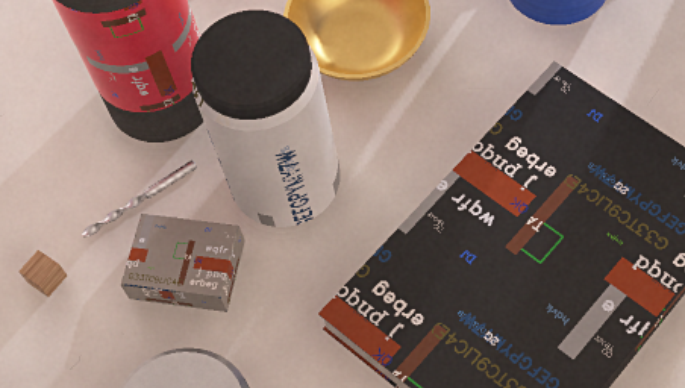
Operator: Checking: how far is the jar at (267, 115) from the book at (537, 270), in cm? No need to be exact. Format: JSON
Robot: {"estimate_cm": 20}
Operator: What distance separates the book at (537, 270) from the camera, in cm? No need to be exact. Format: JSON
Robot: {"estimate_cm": 78}
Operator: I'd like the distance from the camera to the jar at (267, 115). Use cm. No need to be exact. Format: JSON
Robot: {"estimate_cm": 72}
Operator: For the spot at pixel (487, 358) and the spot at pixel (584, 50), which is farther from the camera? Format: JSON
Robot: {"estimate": "spot at pixel (584, 50)"}
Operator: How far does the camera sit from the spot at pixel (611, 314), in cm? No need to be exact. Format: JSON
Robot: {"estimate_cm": 76}
